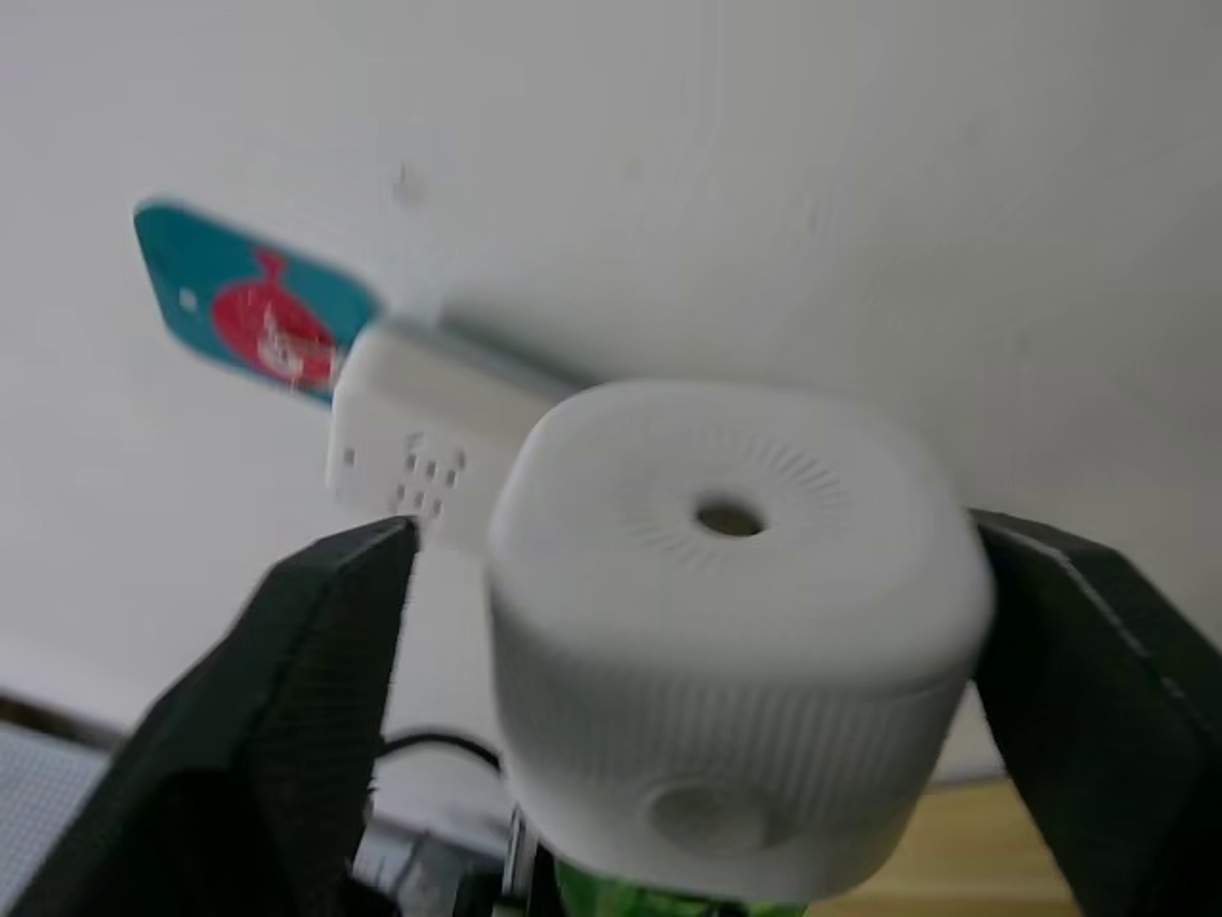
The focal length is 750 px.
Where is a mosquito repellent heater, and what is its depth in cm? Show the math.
Location: (739, 574)
Opposite edges: (493, 641), (980, 641)
Size in pixels = 980 - 493 = 487 px
Physical size ≈ 5.2 cm
Depth = focal length · physical size / size in pixels = 750 · 5.2 / 487 = 8.0 cm
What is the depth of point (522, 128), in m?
0.17
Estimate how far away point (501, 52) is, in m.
0.16
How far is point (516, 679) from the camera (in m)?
0.08
